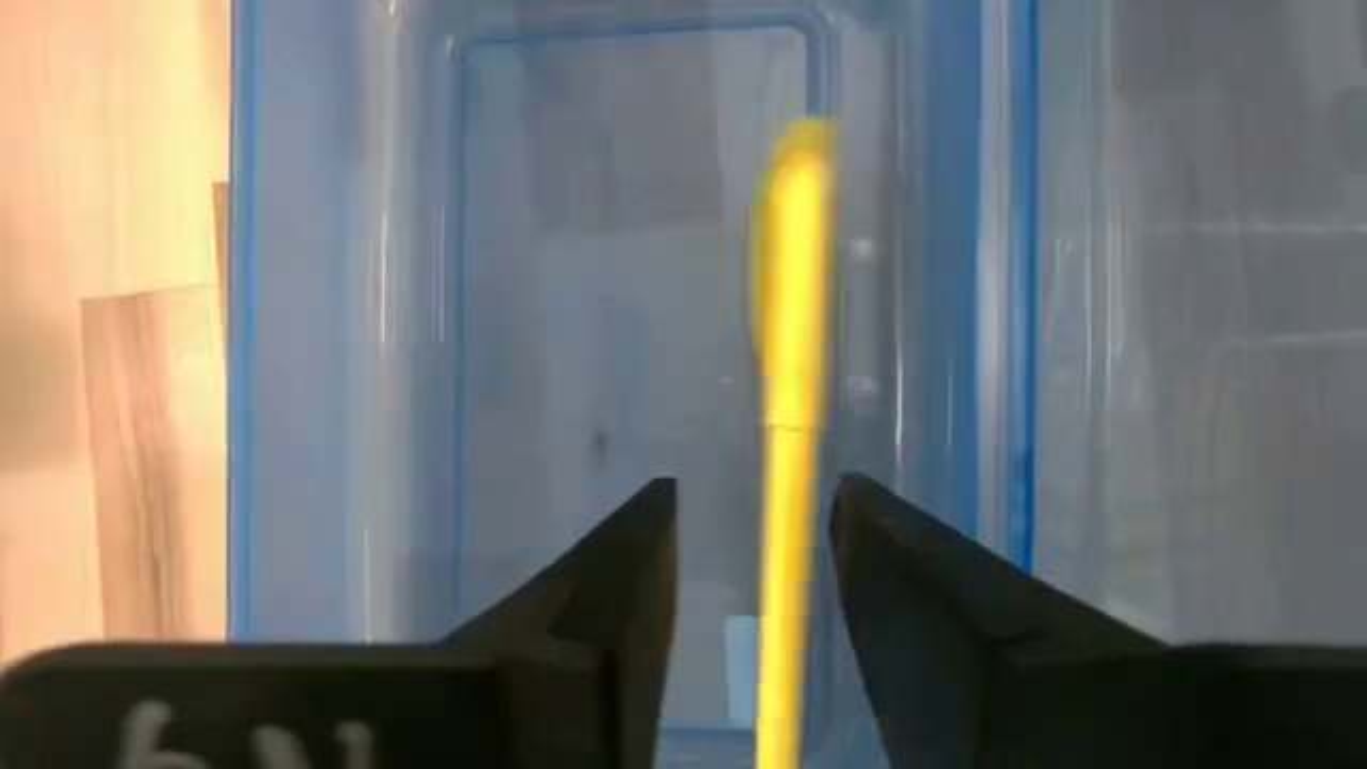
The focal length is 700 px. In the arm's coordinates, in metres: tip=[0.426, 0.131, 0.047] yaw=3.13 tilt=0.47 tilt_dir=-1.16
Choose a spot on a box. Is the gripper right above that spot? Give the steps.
Box: at (342, 321)
Going straight down, the gripper lands at: (783, 486)
Gap right in the picture ~ -0.106 m
Gap up in the picture ~ 0.039 m
Picture right, in the arm's axes = (cos(yaw), sin(yaw)) = (cos(3.13), sin(3.13)) = (-1.000, 0.012)
Picture up, in the arm's axes = (-sin(yaw), cos(yaw)) = (-0.012, -1.000)
Move = gap right * picture right + gap up * picture up = -0.106 * (-1.000, 0.012) + 0.039 * (-0.012, -1.000) = (0.106, -0.040) m
New position = tip + move = (0.426, 0.131) + (0.106, -0.040) = (0.532, 0.091) m
Distance to move = sqrt(0.106**2 + (-0.040)**2) = 0.113 m
Lined up (within 0.02 m)? 0.113 >= 0.02, so no
